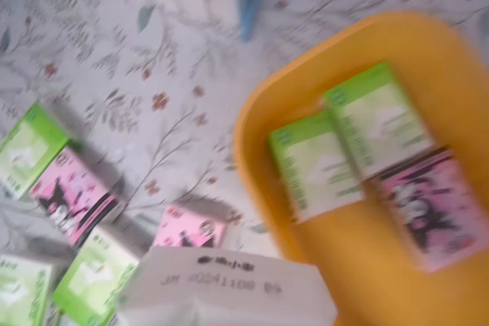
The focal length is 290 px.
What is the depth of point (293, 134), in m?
0.230
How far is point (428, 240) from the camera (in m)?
0.208
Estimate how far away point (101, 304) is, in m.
0.239
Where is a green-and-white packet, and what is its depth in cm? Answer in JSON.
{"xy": [227, 318], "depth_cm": 5.9}
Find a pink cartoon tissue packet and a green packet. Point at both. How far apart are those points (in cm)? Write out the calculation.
Pink cartoon tissue packet: pixel (188, 228), depth ≈ 23.7 cm
Green packet: pixel (380, 126), depth ≈ 22.0 cm
Offset in the image plane ≈ 16.8 cm
Depth offset = 23.7 − 22.0 = 1.7 cm
Distance = √(offset in the image plane² + depth offset²) = √(16.8² + 1.7²) = 16.9 cm
